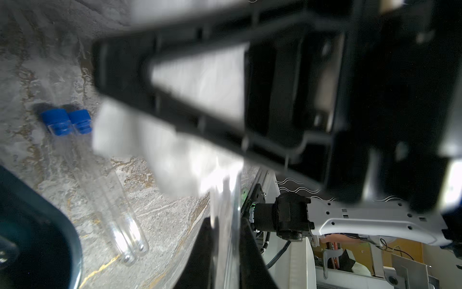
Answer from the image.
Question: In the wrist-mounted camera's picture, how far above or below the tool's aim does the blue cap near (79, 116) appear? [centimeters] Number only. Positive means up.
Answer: +3.5

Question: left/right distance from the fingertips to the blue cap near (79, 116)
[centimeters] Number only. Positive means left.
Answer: +13.9

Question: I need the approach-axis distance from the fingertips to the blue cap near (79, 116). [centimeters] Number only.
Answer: 8.1

